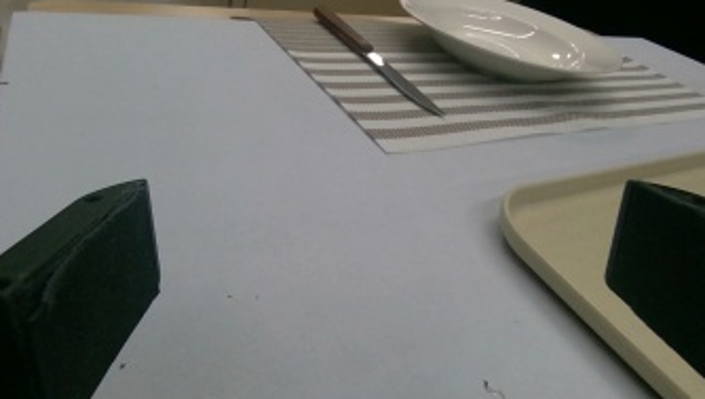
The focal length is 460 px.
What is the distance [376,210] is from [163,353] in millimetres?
117

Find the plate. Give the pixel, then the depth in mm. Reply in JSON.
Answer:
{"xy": [507, 34], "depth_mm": 492}

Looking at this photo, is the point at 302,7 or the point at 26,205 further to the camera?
the point at 302,7

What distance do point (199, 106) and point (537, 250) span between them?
198 millimetres

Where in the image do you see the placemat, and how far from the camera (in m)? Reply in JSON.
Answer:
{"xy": [520, 110], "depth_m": 0.367}

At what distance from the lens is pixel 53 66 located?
26.9 centimetres

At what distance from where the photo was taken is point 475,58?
0.385 m

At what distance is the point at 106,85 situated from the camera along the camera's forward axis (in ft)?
0.867

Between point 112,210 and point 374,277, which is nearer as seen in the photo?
point 112,210

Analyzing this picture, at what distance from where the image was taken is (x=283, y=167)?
9.29 inches

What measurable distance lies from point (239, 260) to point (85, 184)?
8.1 centimetres

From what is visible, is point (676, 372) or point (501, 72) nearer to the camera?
point (676, 372)

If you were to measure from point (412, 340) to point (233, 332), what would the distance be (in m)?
0.064

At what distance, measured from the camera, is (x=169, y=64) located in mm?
302

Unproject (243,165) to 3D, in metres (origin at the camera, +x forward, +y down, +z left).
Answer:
(0.231, -0.017, 0.055)

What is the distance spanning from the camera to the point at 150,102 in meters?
0.259

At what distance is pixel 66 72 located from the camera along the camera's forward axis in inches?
10.49

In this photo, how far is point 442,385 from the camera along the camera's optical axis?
0.156m

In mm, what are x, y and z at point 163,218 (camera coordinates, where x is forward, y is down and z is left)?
(191, 8, 80)
